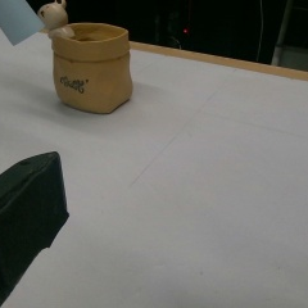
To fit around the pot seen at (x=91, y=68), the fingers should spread 8 centimeters.
